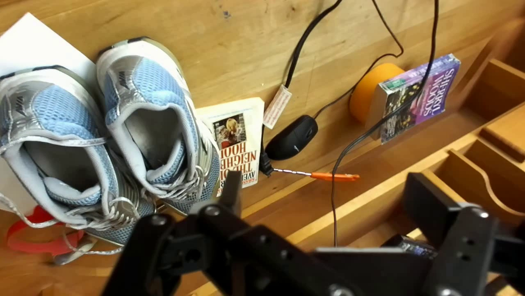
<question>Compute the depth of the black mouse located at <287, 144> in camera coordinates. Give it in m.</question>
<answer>approximately 0.521 m</answer>
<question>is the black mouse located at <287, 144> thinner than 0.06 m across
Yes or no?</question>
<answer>yes</answer>
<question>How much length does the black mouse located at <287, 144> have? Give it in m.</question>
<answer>approximately 0.104 m</answer>
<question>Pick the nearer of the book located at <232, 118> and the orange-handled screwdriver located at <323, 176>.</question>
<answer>the book</answer>
